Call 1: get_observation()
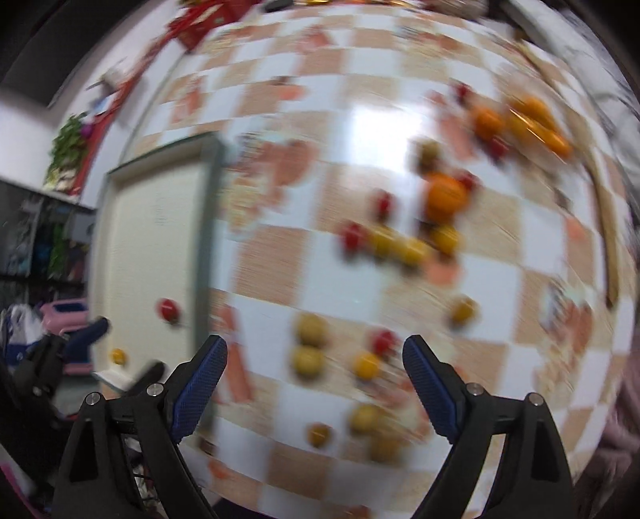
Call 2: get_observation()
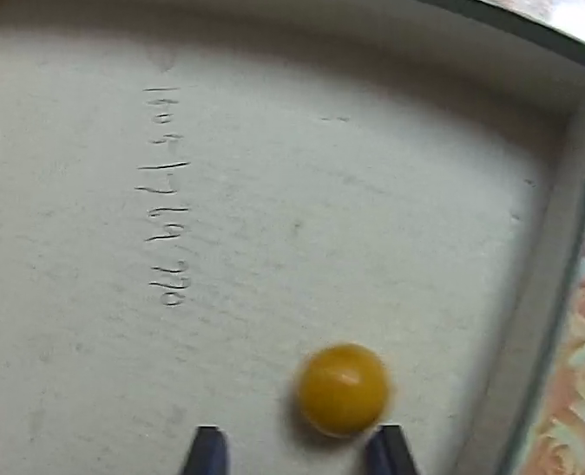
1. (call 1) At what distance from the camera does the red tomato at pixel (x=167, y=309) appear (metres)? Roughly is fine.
0.21
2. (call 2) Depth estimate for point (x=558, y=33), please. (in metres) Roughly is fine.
0.10
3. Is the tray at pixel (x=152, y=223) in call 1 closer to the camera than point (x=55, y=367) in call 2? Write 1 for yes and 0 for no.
0
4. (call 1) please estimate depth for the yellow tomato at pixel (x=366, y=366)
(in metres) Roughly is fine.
0.17
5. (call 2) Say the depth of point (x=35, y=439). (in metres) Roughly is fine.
0.14
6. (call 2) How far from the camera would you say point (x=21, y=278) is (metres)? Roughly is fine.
0.15
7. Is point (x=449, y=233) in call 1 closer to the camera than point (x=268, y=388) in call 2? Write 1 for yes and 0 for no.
0
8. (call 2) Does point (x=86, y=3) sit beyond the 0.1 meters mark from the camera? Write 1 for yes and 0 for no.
1
